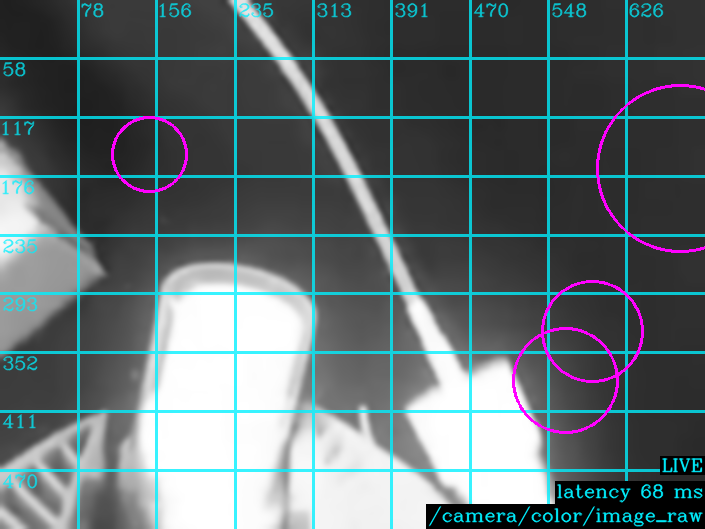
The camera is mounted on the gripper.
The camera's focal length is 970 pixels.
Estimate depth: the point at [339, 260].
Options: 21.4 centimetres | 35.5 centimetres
21.4 centimetres
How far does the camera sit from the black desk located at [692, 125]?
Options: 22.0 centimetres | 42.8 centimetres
22.0 centimetres
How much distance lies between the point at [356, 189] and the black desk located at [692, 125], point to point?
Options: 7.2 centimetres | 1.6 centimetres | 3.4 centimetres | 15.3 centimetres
7.2 centimetres
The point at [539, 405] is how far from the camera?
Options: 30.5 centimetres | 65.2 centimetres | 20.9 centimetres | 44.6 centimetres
20.9 centimetres
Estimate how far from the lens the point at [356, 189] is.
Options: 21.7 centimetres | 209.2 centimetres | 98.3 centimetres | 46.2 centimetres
21.7 centimetres
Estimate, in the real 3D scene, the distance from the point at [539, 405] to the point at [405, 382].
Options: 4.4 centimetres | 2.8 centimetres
2.8 centimetres
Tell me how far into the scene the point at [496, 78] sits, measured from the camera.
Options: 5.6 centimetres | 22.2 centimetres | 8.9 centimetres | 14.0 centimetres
22.2 centimetres
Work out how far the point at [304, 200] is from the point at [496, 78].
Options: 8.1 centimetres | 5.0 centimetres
5.0 centimetres
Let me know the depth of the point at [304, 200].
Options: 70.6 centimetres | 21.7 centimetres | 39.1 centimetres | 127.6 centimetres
21.7 centimetres
